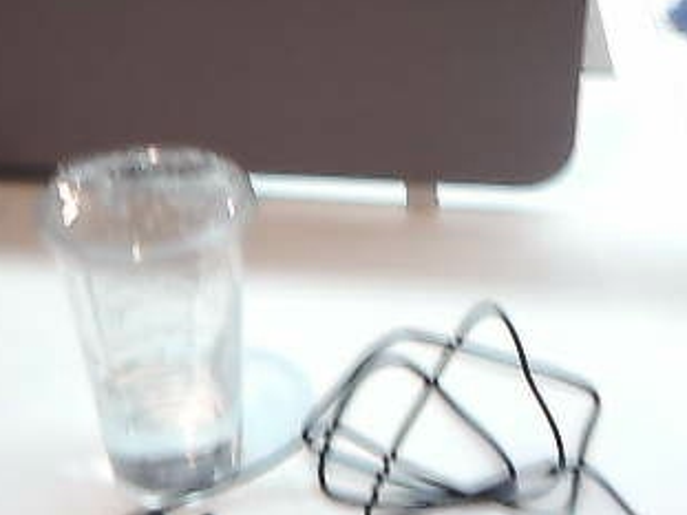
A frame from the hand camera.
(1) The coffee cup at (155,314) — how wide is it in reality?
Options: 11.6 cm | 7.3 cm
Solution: 7.3 cm
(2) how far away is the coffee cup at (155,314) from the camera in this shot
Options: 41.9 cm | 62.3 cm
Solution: 41.9 cm
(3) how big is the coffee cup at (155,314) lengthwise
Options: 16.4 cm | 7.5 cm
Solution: 16.4 cm
